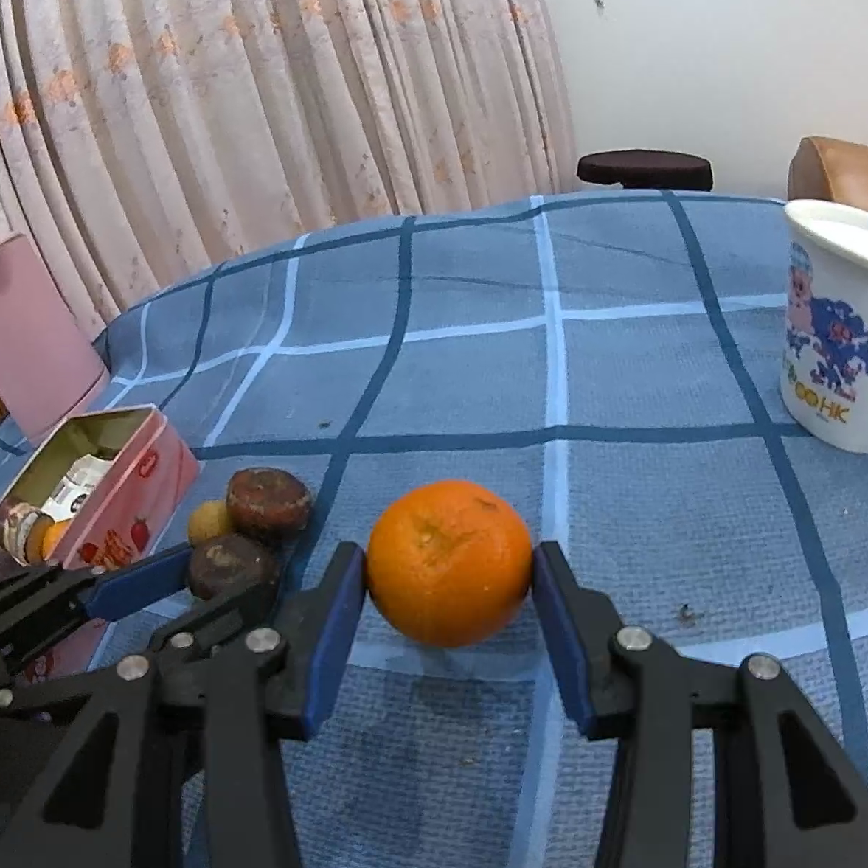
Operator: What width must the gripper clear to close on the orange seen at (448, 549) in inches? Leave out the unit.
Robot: 1.6
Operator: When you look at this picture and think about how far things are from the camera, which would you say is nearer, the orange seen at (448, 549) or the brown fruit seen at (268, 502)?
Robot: orange
